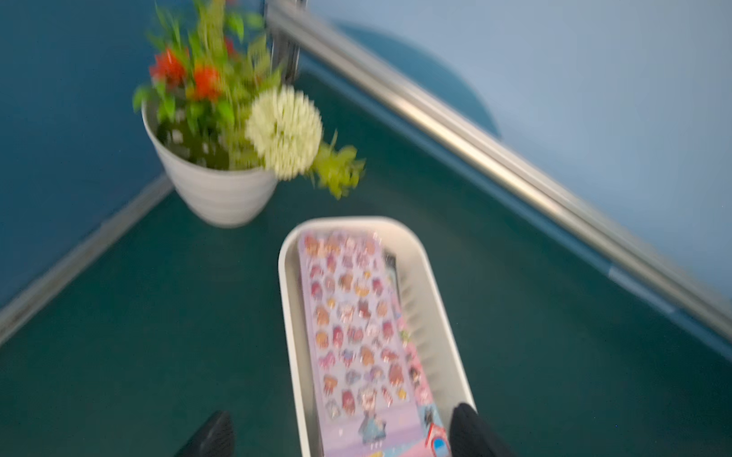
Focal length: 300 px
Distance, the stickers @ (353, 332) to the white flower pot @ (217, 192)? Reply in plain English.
It's about 0.17 meters.
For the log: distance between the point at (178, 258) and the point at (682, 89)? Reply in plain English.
That's roughly 0.58 meters.
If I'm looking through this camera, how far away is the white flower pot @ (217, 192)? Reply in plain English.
About 0.26 meters from the camera.
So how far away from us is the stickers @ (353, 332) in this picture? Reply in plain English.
Roughly 0.28 meters.
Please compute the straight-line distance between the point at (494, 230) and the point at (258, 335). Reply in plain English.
Roughly 0.37 meters in a straight line.
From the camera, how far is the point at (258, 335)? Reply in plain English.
I'd estimate 0.30 meters.
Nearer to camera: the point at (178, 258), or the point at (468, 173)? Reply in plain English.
The point at (178, 258) is closest.
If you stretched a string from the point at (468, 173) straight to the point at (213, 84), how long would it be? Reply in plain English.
Roughly 0.41 meters.
